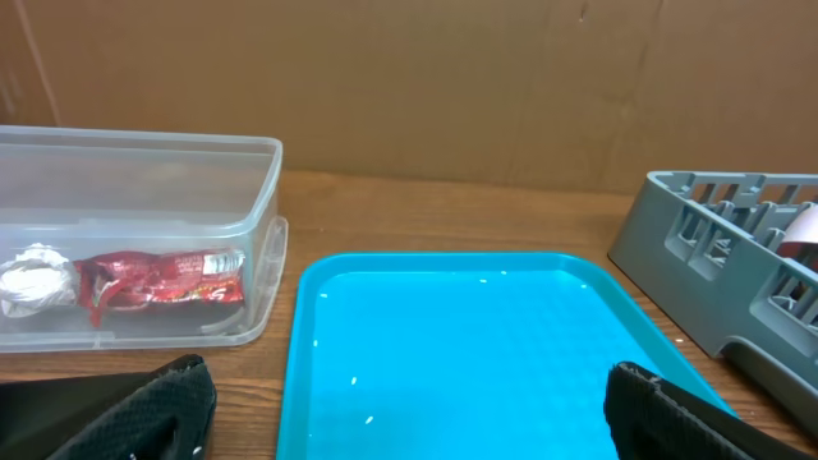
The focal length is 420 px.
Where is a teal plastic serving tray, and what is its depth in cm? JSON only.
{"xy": [458, 349], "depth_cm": 32.8}
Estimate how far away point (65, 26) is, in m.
0.514
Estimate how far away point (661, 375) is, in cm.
32.5
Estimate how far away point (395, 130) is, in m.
0.587
